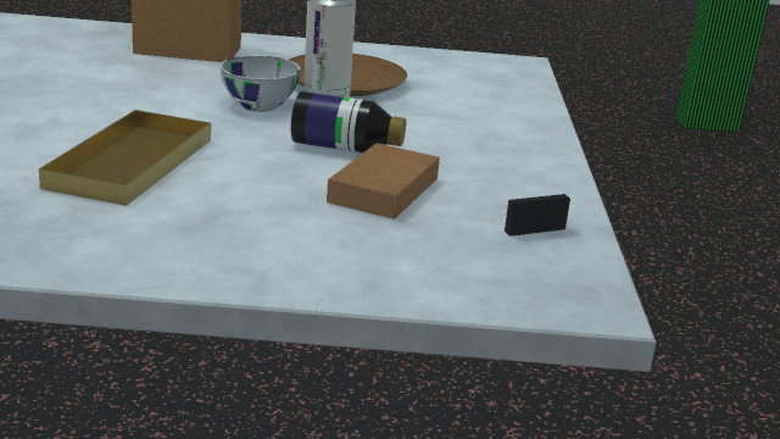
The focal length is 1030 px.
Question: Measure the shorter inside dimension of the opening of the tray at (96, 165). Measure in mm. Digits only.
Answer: 83

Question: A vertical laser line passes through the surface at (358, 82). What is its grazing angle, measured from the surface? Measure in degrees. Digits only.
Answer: 90

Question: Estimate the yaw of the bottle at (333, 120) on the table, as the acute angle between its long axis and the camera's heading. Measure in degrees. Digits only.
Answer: 80

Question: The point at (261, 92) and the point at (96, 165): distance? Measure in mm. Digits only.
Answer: 221

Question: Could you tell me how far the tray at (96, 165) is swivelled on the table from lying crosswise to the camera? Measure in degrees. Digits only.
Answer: 75

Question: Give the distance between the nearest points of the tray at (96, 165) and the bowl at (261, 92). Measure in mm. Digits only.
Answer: 82

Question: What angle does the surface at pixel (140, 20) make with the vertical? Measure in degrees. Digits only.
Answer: 0

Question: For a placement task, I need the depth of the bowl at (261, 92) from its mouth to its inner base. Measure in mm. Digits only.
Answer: 44

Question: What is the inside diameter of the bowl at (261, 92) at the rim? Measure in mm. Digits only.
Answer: 86

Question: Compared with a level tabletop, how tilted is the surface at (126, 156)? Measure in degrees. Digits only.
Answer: 0

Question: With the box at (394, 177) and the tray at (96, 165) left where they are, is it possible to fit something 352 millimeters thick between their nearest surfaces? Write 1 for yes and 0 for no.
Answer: 0

